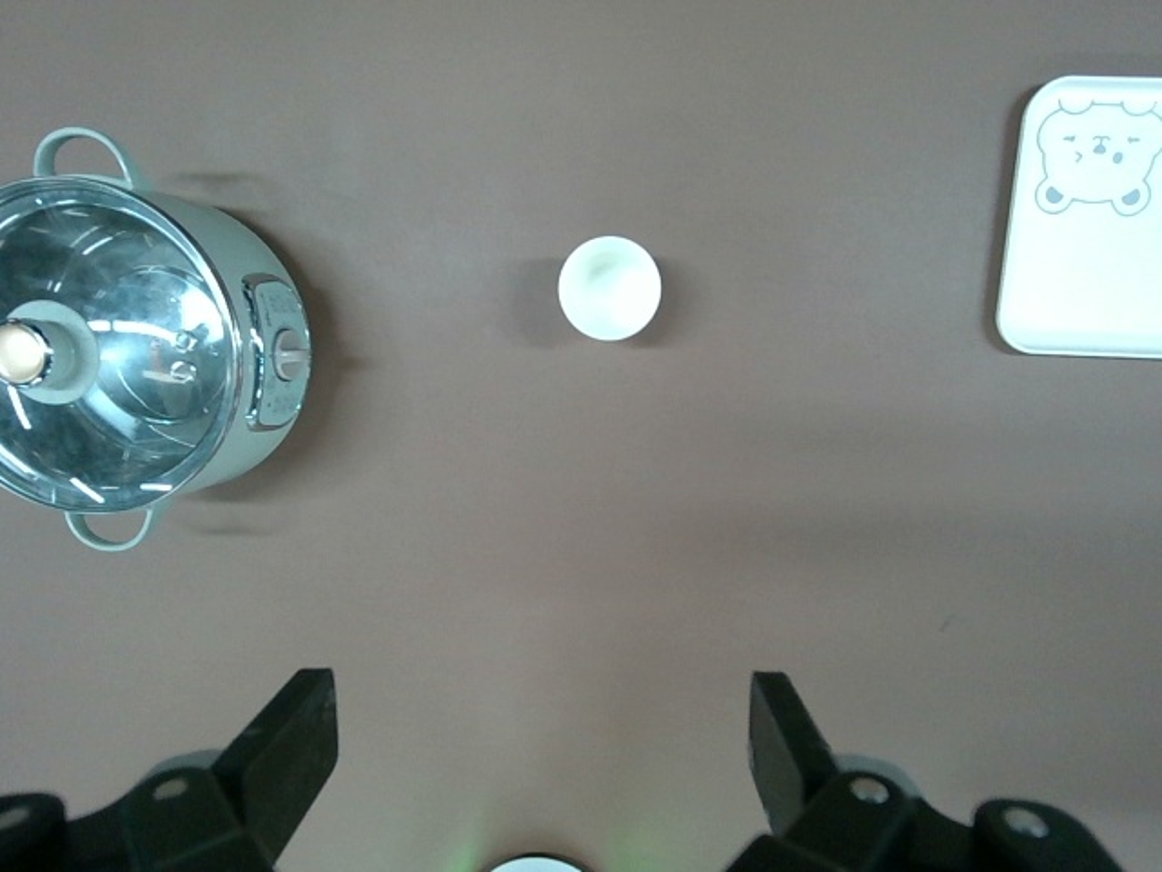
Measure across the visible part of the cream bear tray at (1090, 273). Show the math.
Actual size ~ 22.4 cm
Edges: (1078, 77), (1078, 355)
Size in the image = 355 - 77 = 278 px
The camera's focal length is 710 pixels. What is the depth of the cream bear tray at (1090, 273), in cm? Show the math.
Depth = focal length * actual size / size in the image = 710 * 22.4 / 278 = 57.2 cm
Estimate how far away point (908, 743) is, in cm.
66.9
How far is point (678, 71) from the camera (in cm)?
58.1
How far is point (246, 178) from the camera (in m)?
0.61
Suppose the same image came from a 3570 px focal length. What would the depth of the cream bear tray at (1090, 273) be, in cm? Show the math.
Depth = focal length * actual size / size in the image = 3570 * 22.4 / 278 = 287.7 cm
